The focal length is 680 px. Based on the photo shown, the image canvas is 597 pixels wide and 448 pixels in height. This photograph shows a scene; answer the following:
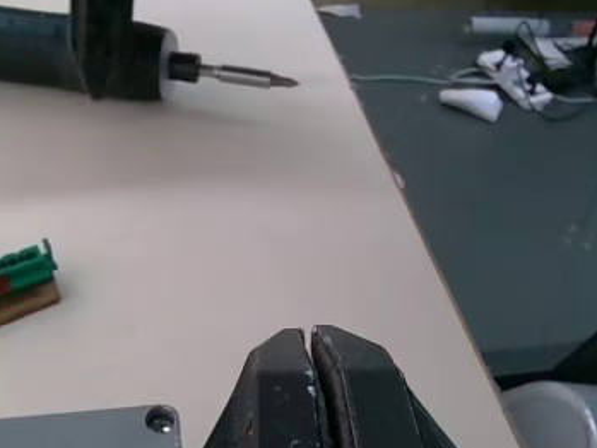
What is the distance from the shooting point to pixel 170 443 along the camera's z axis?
14.6 cm

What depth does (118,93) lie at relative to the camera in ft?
1.050

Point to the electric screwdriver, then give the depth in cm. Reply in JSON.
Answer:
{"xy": [14, 43], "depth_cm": 30.7}

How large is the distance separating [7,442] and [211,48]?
272 millimetres

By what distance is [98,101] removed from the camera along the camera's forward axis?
0.323 m

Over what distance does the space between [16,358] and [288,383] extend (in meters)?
0.173

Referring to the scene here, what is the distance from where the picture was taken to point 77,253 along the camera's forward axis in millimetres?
254

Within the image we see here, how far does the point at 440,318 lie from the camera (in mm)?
250

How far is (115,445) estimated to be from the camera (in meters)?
0.144

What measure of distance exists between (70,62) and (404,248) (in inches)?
6.69

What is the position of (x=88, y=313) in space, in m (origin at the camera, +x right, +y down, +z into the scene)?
(-0.075, 0.032, 0.234)

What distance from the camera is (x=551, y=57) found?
64.39 inches

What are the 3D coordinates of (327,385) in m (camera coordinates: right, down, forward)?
(0.003, 0.018, 0.075)

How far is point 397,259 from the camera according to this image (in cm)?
27.0
